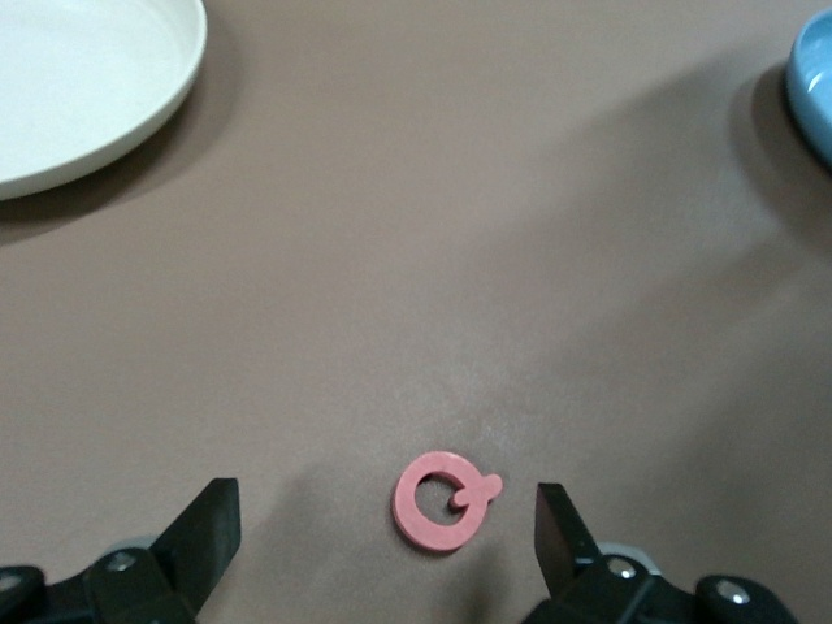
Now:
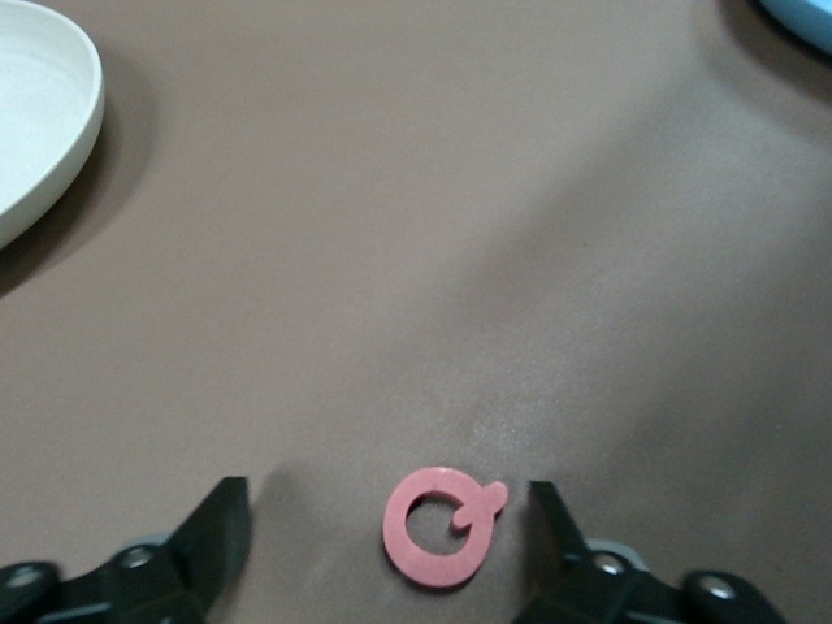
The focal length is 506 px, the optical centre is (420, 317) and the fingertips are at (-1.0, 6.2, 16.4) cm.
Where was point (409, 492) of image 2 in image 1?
[421, 468]
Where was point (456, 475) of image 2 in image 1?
[463, 462]
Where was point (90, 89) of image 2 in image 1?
[192, 49]
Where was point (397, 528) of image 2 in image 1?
[407, 495]
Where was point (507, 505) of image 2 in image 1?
[500, 495]
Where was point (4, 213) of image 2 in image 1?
[88, 154]
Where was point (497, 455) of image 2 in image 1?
[496, 453]
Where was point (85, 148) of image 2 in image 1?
[173, 106]
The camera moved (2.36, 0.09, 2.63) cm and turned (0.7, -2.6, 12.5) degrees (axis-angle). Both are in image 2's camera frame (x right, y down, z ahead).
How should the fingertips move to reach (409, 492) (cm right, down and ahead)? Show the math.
Match in image 1: (421, 468)
Lens distortion: small
Without the rotation = (421, 468) rotated by (-0.7, 2.6, -12.5) degrees = (477, 469)
Parallax in x = 477 - 409 = 68 px
Pixels from centre = 477 - 420 = 57 px
Depth = (focal length × move right - pixels from centre × move ahead) / parallax = (506 × 2.36 - 57 × 2.63) / 68 = (1194.16 - 149.91) / 68 = 1044.25 / 68 = 15.4 cm
Right of the camera = (x - centre x) × depth / focal length = (409 - 420) × 15.4 / 506 = -0.3 cm
Down from the camera = (y - centre y) × depth / focal length = (492 - 317) × 15.4 / 506 = 5.3 cm
From the fingertips = (right, down, depth) - fingertips = (-0.3, 5.3, 15.4) - (-1.0, 6.2, 16.4) = (0.7, -0.9, -1.0) cm
Is that point where the fingertips would close? yes
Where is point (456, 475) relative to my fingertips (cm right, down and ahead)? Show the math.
Match in image 1: (463, 462)
Lens distortion: small
Without the rotation = (463, 462) rotated by (-0.7, 2.6, -12.5) degrees = (518, 454)
Parallax in x = 518 - 456 = 62 px
Pixels from centre = 518 - 420 = 98 px
Depth = (focal length × move right - pixels from centre × move ahead) / parallax = (506 × 2.36 - 98 × 2.63) / 62 = (1194.16 - 257.74) / 62 = 936.42 / 62 = 15.1 cm
Right of the camera = (x - centre x) × depth / focal length = (456 - 420) × 15.1 / 506 = 1.1 cm
Down from the camera = (y - centre y) × depth / focal length = (475 - 317) × 15.1 / 506 = 4.7 cm
From the fingertips = (right, down, depth) - fingertips = (1.1, 4.7, 15.1) - (-1.0, 6.2, 16.4) = (2.1, -1.5, -1.3) cm
Is that point where the fingertips would close? maybe
